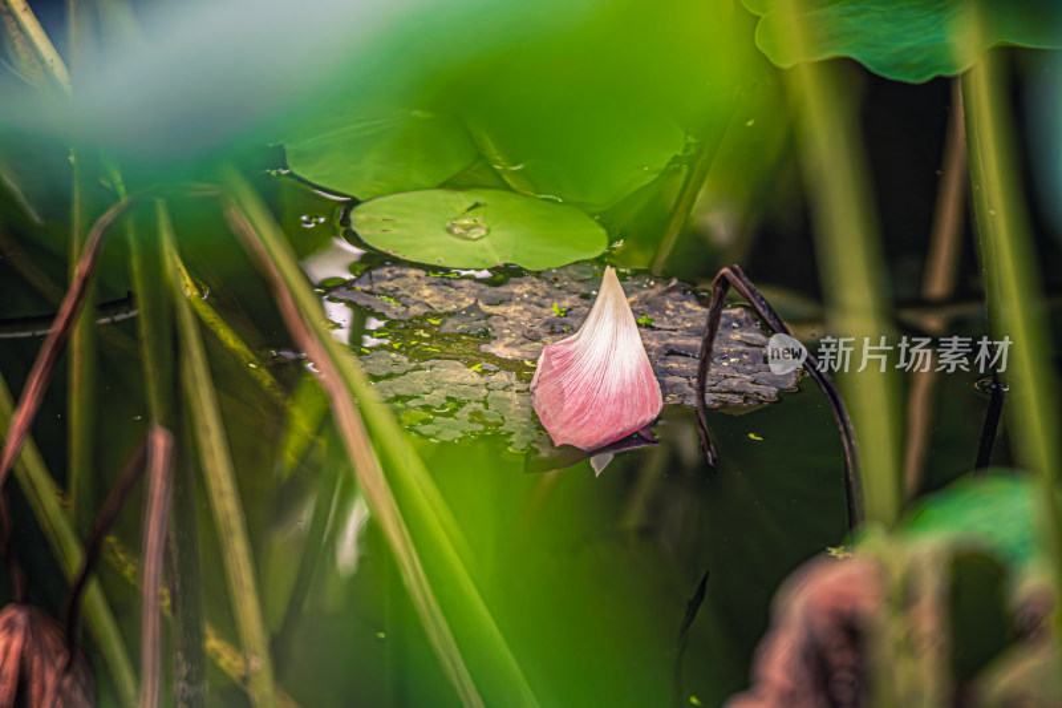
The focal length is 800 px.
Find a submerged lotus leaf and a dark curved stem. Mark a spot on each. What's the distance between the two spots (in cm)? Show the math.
Submerged lotus leaf: at (511, 327), depth ~ 47.8 cm
Dark curved stem: at (809, 364), depth ~ 33.1 cm
Gap across the image ~ 12.8 cm
Depth gap = 47.8 - 33.1 = 14.7 cm
Distance = sqrt(gap across the image**2 + depth gap**2) = sqrt(12.8**2 + 14.7**2) = 19.5 cm
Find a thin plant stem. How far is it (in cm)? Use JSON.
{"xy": [936, 290], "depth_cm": 47.6}
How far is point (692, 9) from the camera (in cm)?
38.1
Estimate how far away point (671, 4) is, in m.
0.374
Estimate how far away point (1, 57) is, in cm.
40.4
